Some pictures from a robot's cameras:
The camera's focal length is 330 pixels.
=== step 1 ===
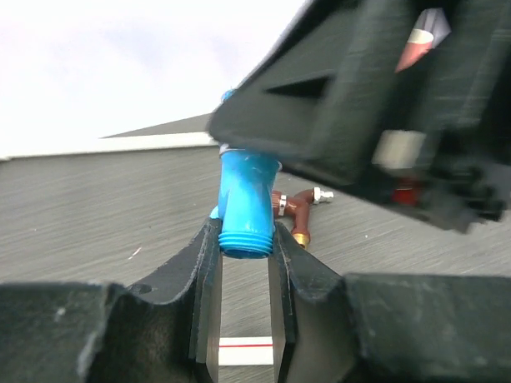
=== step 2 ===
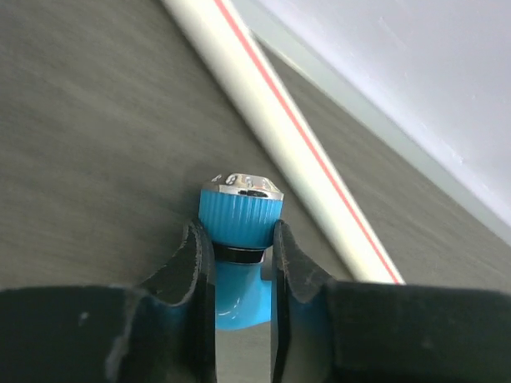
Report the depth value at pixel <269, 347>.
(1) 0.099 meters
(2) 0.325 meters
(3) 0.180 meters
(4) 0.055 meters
(3)
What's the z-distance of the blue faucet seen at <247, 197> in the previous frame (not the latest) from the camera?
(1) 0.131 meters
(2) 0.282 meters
(1)
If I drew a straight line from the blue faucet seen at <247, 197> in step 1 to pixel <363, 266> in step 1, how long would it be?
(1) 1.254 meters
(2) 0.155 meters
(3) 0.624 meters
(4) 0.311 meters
(4)
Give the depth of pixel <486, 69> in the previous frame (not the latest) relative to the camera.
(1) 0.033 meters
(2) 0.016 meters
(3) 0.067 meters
(3)
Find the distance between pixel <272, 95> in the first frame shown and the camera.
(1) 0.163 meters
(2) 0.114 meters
(2)
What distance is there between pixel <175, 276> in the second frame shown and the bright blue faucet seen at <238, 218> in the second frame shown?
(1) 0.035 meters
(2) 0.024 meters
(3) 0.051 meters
(3)
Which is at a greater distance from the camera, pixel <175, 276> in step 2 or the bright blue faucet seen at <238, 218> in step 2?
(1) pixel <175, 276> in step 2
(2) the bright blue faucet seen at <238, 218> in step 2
(2)
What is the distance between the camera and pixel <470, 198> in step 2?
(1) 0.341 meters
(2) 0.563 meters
(1)
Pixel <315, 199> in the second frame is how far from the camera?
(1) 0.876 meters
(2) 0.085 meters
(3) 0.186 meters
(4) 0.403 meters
(3)
